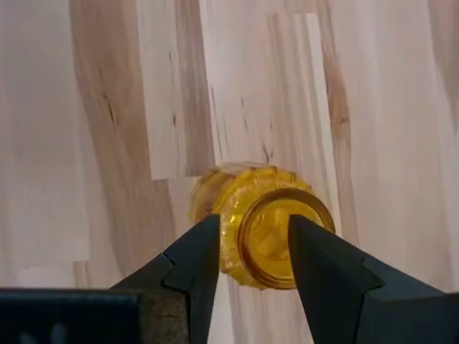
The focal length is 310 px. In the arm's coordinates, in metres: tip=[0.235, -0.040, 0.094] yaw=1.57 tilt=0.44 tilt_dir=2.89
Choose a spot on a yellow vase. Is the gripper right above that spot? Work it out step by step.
Yellow vase: at (252, 192)
Spot straight below the gripper: (258, 228)
Gap right in the image ≈ -0.001 m
Gap up in the image ≈ 0.012 m
Image right, in the arm's axes = (cos(yaw), sin(yaw)) = (cos(1.57), sin(1.57)) = (0.001, 1.000)
Image up, in the arm's axes = (-sin(yaw), cos(yaw)) = (-1.000, 0.001)
Move = gap right · image right + gap up · image up = -0.001 · (0.001, 1.000) + 0.012 · (-1.000, 0.001) = (-0.012, -0.001) m
Goal = tip + move = (0.235, -0.040) + (-0.012, -0.001) = (0.223, -0.041) m
Length of the move = √((-0.012)² + (-0.001)²) = 0.012 m
Lined up (within 0.02 m)? 0.012 < 0.02, so yes
